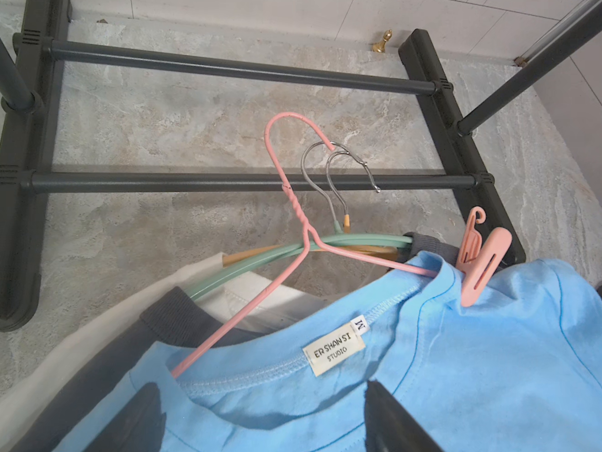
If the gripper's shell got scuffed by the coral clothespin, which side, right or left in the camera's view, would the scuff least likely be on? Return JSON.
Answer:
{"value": "left"}
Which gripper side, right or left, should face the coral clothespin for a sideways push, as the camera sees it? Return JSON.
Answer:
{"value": "right"}
